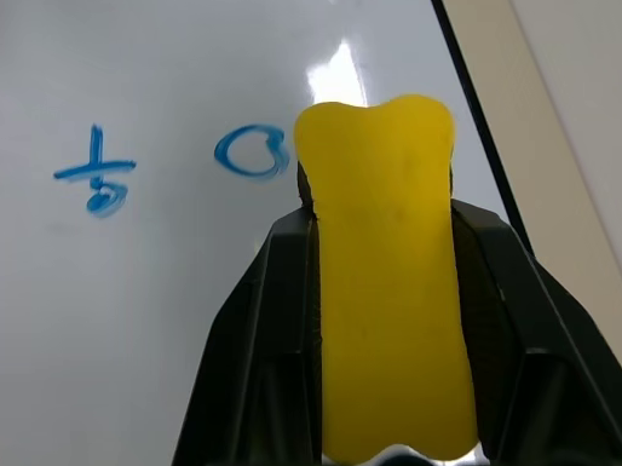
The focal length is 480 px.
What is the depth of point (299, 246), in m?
0.079
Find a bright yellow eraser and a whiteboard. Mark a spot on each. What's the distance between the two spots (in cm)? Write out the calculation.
Bright yellow eraser: at (396, 369), depth ~ 7.7 cm
Whiteboard: at (81, 260), depth ~ 16.2 cm
Offset across the image ~ 9.6 cm
Depth offset = 16.2 - 7.7 = 8.5 cm
Straight-line distance = sqrt(offset across the image**2 + depth offset**2) = sqrt(9.6**2 + 8.5**2) = 12.8 cm
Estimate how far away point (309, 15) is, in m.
0.183
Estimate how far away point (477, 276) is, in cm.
7.5
